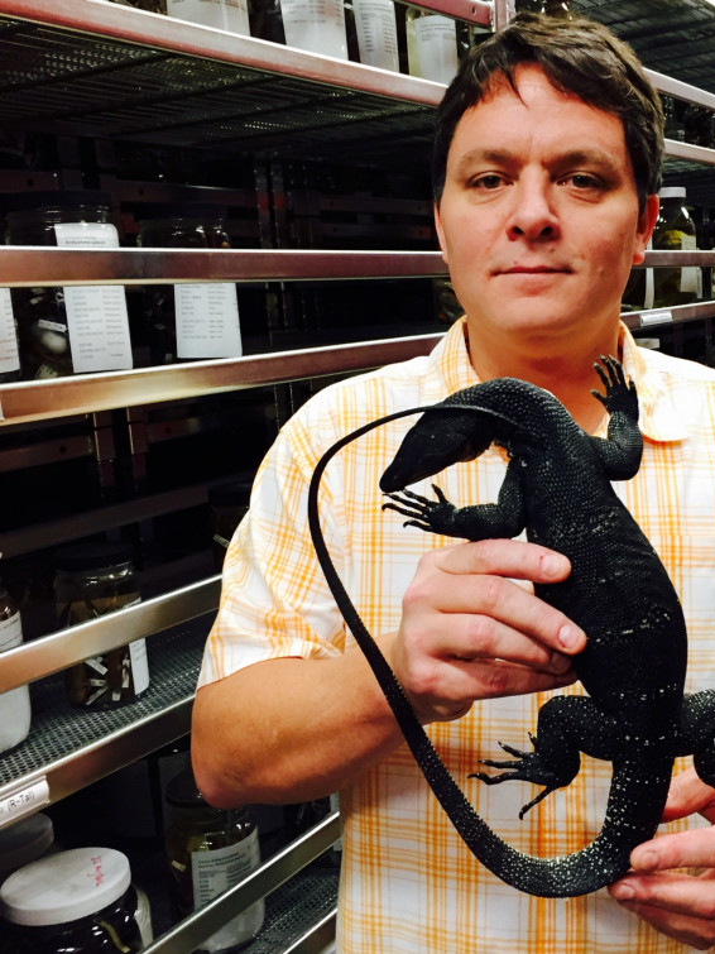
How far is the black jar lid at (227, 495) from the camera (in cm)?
154.8
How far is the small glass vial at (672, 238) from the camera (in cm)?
252.9
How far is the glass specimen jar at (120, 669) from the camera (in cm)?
133.9
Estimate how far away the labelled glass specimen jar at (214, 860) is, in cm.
143.4
